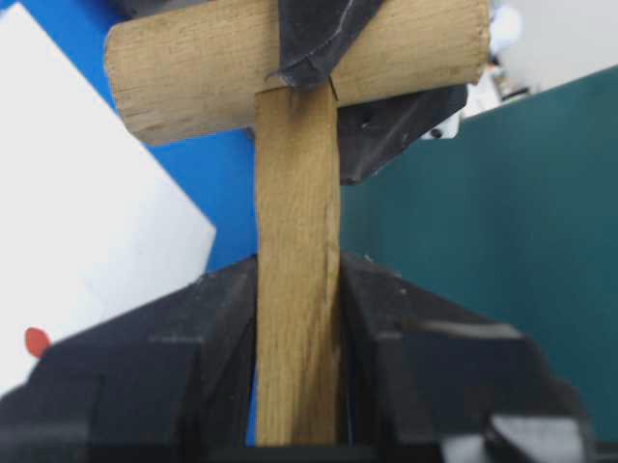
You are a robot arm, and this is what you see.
Depth check: is pixel (261, 318) in front of pixel (516, 285) from the camera's point of view? Yes or no? Answer: Yes
depth check: pixel (24, 107) vs pixel (142, 191), which is farther Answer: Pixel (142, 191)
Please compare pixel (51, 37) and pixel (536, 136) and say which is nearer to the camera. Answer: Pixel (51, 37)
How far off is pixel (102, 97) from whoever took this picture (centimeters)? A rough figure will do. Spell it out. Answer: Forty-three centimetres
How far is pixel (102, 97) located from pixel (516, 285) (centimeters)? A rough figure will do. Spell it out. Answer: Thirty-four centimetres
